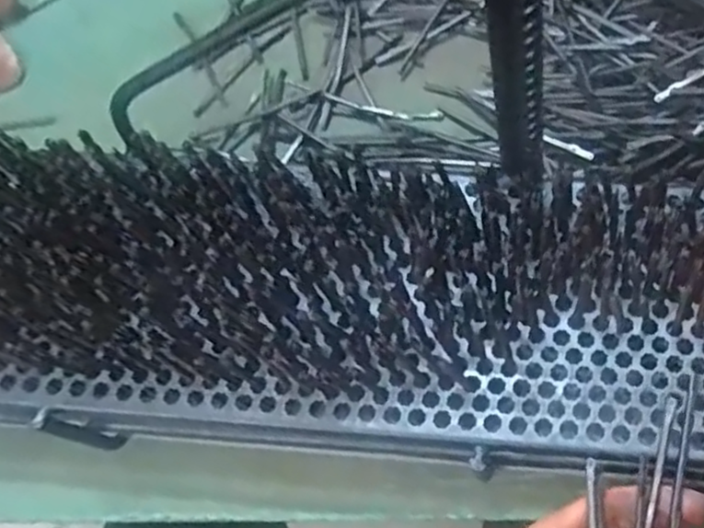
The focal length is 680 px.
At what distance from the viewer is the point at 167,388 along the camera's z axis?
35.6 centimetres

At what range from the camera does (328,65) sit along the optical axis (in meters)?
0.517

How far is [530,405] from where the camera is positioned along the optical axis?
0.299m

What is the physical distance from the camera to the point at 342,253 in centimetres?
35.0

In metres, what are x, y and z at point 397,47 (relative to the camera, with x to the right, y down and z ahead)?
(0.037, -0.157, 0.511)

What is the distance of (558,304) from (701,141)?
0.148m

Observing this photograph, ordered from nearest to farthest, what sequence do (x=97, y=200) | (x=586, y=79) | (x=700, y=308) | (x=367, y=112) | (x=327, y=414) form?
(x=700, y=308) < (x=327, y=414) < (x=97, y=200) < (x=586, y=79) < (x=367, y=112)

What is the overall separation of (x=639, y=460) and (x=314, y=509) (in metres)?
0.194

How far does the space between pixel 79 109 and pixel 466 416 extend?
0.413 m

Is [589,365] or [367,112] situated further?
[367,112]

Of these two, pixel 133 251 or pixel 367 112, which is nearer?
pixel 133 251

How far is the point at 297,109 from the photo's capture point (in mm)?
507

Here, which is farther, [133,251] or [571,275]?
[133,251]

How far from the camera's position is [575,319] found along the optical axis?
0.310 metres

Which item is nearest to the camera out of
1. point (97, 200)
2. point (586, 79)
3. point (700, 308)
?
point (700, 308)

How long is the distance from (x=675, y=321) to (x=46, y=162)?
0.317 metres

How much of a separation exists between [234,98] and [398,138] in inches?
5.21

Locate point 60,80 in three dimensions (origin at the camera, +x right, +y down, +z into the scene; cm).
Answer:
(-20.3, -13.3, 58.4)

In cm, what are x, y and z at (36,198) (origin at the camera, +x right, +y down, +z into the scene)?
(-14.2, -3.0, 37.5)

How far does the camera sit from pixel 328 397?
33.1cm

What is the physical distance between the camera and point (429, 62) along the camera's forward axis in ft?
1.659

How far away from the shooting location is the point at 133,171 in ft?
1.217

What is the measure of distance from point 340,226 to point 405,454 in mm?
116
